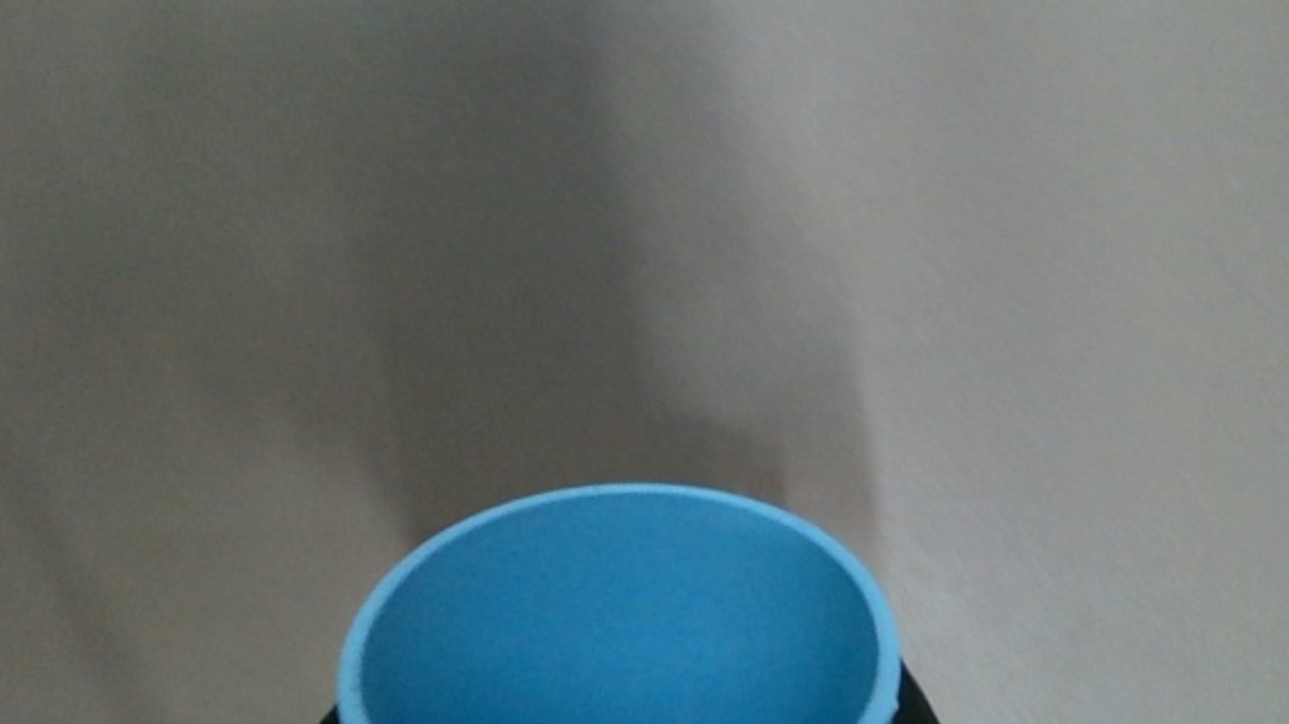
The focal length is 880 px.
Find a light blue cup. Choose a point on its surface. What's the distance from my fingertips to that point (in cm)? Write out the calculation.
Where the fingertips would meet: pixel (640, 686), depth ~ 16.4 cm
Light blue cup: pixel (618, 693), depth ~ 15.7 cm
Ahead = object depth - fingertip depth = 15.7 - 16.4 = -0.7 cm
Right of the fingertips ~ -0.3 cm
Down from the fingertips ~ -0.1 cm
Distance = sqrt(ahead**2 + right**2 + down**2) = sqrt((-0.7)**2 + (-0.3)**2 + (-0.1)**2) = 0.8 cm
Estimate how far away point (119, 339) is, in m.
0.189
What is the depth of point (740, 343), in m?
0.192
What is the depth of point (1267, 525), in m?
0.197
